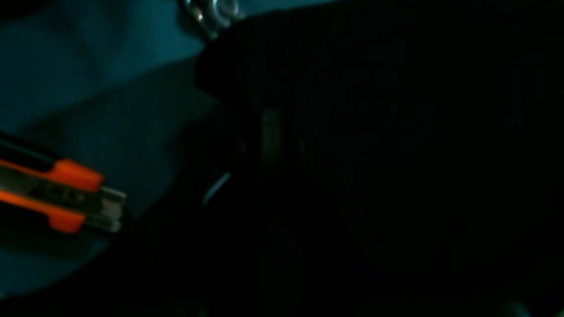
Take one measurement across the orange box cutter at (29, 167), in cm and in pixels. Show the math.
Physical span ~ 2.7 cm
Edges: (12, 204), (39, 146)
Span in the image = sqrt((39 - 12)**2 + (204 - 146)**2) = 64 px
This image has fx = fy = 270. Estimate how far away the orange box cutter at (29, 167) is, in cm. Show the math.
Distance from the camera = focal length * physical span / span in the image = 270 * 2.7 / 64 = 11.4 cm
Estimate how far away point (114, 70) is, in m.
0.13
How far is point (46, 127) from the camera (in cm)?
12.4
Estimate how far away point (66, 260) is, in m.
0.13
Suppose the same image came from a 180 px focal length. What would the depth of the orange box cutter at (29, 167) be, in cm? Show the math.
Distance from the camera = focal length * physical span / span in the image = 180 * 2.7 / 64 = 7.6 cm
